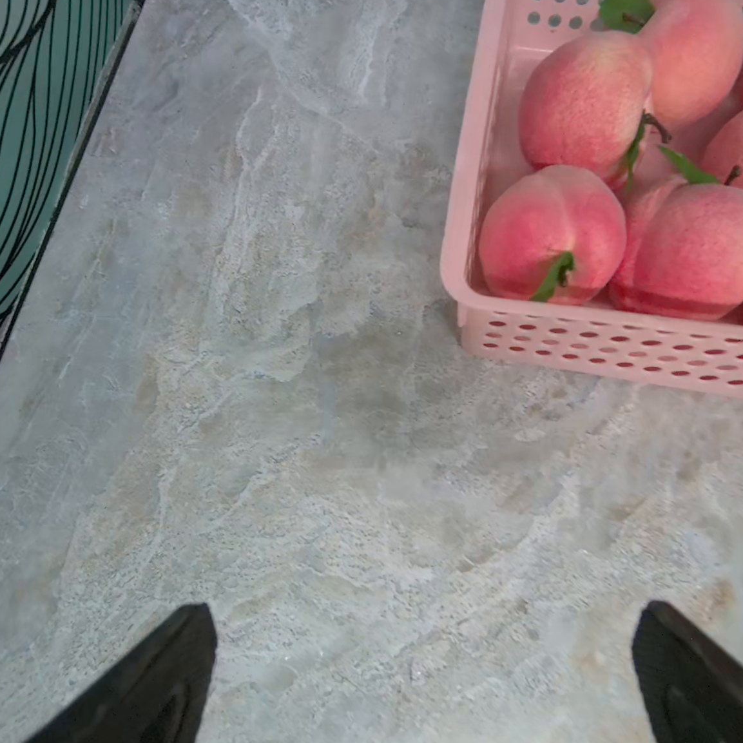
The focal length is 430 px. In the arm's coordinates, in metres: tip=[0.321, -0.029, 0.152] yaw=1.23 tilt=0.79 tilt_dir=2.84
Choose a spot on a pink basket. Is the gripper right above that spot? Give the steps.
Pink basket: at (524, 330)
Going straight down, the gripper lands at: (432, 566)
Gap right in the picture: about 0.049 m
Gap up in the picture: about 0.108 m
Picture right, in the arm's axes = (cos(yaw), sin(yaw)) = (cos(1.23), sin(1.23)) = (0.334, 0.942)
Picture up, in the arm's axes = (-sin(yaw), cos(yaw)) = (-0.942, 0.334)
Move = gap right * picture right + gap up * picture up = 0.049 * (0.334, 0.942) + 0.108 * (-0.942, 0.334) = (-0.085, 0.082) m
Target = tip + move = (0.321, -0.029) + (-0.085, 0.082) = (0.236, 0.053) m
Length of the move = sqrt((-0.085)^2 + 0.082^2) = 0.118 m
Lined up (within 0.02 m)? 0.118 >= 0.02, so no
